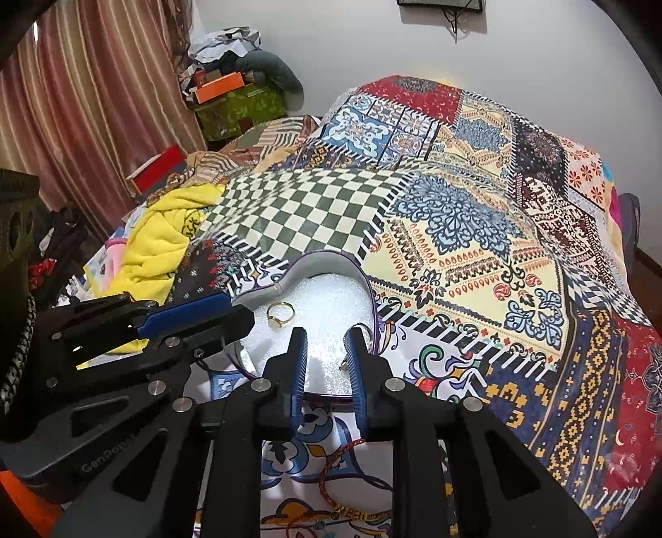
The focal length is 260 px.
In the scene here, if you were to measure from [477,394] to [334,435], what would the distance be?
3.61 inches

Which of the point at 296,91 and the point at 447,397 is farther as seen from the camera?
the point at 296,91

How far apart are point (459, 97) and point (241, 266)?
2.092 feet

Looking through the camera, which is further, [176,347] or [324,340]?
[324,340]

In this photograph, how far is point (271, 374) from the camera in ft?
0.284

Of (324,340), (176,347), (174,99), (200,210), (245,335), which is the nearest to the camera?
(176,347)

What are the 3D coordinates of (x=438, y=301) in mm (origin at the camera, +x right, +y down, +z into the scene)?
(77, 18, 157)

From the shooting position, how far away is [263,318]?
0.164 metres

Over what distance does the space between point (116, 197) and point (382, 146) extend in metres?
1.601

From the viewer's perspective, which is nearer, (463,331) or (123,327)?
(123,327)

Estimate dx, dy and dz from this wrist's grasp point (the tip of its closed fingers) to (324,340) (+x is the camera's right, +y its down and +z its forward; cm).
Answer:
(0.0, 0.3, 1.9)

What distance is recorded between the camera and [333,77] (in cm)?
116.8

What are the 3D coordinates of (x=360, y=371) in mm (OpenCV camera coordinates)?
(13, 34, 85)

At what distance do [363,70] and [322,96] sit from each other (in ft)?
1.117

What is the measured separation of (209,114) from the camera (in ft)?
4.076

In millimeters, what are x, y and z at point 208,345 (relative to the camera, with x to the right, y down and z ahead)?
(-52, 33, 106)

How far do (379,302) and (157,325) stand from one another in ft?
0.469

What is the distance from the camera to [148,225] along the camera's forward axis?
15.57 inches

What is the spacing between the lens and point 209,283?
0.219m

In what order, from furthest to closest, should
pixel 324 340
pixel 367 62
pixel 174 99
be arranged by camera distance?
pixel 174 99
pixel 367 62
pixel 324 340

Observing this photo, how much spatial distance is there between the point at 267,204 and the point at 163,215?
0.301 meters

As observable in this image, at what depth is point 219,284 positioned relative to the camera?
21.4 centimetres

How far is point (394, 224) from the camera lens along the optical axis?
0.644 ft

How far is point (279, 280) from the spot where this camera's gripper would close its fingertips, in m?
0.059

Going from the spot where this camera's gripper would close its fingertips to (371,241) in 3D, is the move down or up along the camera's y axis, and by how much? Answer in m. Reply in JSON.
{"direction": "up", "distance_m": 0.062}

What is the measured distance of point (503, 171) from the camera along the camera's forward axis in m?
0.366

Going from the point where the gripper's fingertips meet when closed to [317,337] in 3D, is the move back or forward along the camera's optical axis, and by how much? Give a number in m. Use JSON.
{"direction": "forward", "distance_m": 0.021}
